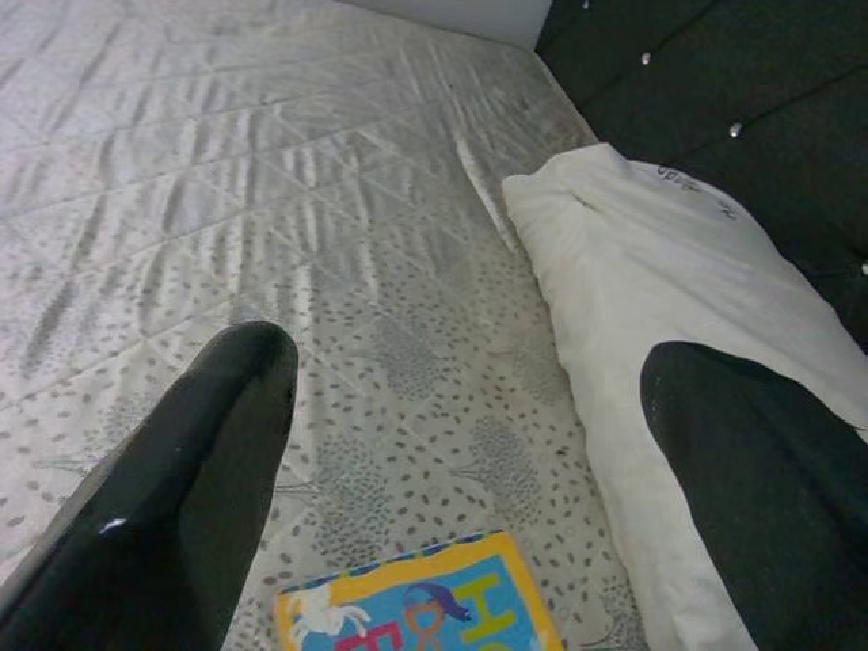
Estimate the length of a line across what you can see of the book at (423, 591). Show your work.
True size ~ 18.9 cm
Edge pixels: (281, 591), (537, 591)
Size in the image = 537 - 281 = 256 px
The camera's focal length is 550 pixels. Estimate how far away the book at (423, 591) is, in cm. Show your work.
Distance from the camera = focal length * true size / size in the image = 550 * 18.9 / 256 = 40.6 cm
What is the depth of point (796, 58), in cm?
70.4
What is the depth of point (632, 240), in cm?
56.0
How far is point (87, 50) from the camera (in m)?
0.718
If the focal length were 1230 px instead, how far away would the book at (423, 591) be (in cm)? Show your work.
Distance from the camera = focal length * true size / size in the image = 1230 * 18.9 / 256 = 90.8 cm
